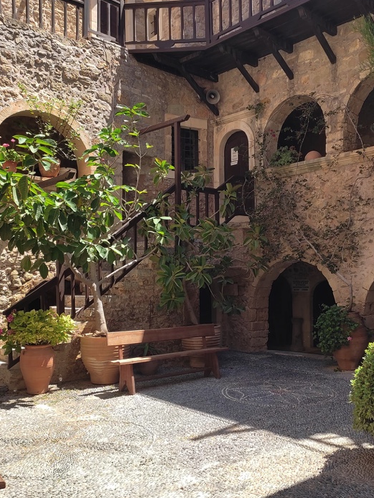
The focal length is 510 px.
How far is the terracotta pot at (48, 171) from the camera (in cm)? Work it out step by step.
Edge pixels: (38, 168), (60, 168)
Physical size ≈ 30.9 cm
Size in the image = 60 - 38 = 22 px
Depth = focal length · physical size / size in the image = 510 · 30.9 / 22 = 716.3 cm
